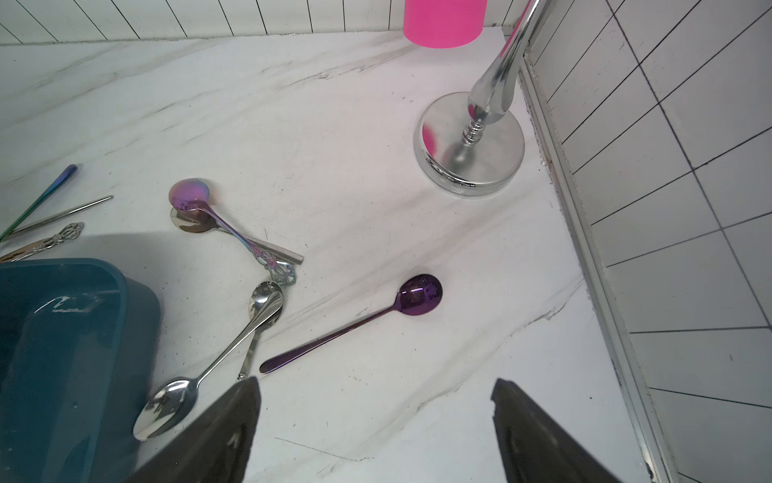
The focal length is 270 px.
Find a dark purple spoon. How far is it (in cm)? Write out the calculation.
Pixel: (419, 296)
Opposite edges: (263, 373), (440, 284)
Span in pixels = √((440 − 263)² + (373 − 284)²) = 198 px
Physical span ≈ 20.6 cm
Distance from the camera = focal length × physical span ÷ span in pixels = 270 × 20.6 ÷ 198 = 28.1 cm
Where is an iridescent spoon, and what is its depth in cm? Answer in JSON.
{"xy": [189, 193], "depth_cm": 33.2}
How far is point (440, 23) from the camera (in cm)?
25.8
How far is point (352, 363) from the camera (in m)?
0.29
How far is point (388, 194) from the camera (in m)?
0.35
